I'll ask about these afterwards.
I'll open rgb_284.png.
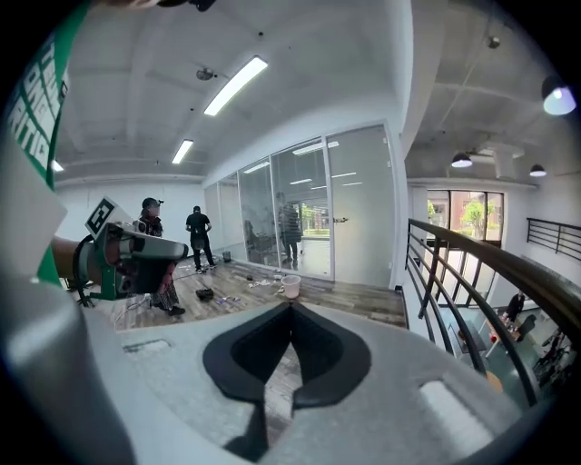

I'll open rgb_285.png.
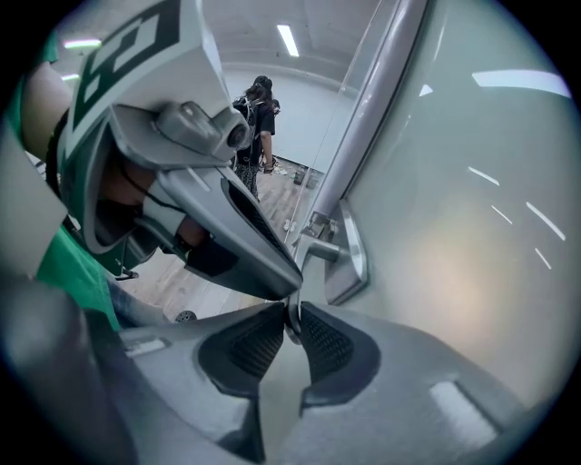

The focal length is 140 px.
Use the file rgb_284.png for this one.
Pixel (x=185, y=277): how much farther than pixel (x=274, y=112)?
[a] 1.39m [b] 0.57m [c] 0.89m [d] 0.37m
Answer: d
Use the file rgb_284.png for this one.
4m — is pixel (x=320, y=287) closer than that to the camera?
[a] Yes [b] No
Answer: a
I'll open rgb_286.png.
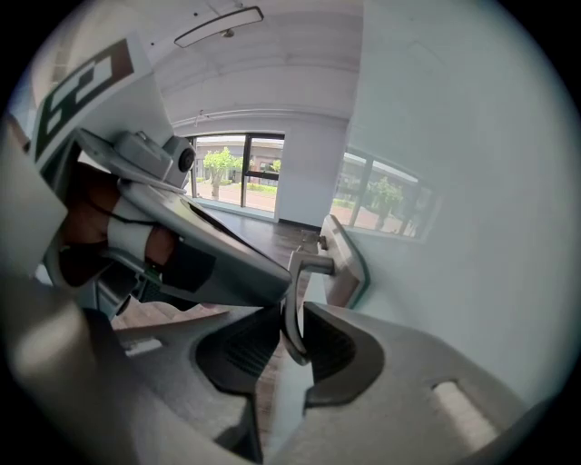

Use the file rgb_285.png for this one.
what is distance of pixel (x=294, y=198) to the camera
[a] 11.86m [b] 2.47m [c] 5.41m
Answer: b
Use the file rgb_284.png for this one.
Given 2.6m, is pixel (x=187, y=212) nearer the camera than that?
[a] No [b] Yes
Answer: a
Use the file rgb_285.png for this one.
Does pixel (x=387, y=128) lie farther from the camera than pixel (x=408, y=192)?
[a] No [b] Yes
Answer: b
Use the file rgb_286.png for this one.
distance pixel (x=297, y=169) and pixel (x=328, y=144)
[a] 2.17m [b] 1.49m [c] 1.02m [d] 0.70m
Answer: d
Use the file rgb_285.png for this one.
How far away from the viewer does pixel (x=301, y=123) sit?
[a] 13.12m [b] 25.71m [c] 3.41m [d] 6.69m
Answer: c
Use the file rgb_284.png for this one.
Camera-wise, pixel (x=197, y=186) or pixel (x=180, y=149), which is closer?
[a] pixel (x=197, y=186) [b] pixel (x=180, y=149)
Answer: b
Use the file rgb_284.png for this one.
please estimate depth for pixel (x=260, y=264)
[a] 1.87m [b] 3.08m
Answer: b
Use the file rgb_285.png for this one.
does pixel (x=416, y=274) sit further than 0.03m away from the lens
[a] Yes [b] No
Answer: a
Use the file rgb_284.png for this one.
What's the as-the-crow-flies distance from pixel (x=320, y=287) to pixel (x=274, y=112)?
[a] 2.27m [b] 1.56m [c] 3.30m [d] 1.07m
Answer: c
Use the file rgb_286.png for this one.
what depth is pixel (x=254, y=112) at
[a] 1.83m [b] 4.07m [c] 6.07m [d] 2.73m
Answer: a
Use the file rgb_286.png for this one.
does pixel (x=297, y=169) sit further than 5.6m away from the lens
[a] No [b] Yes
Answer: a
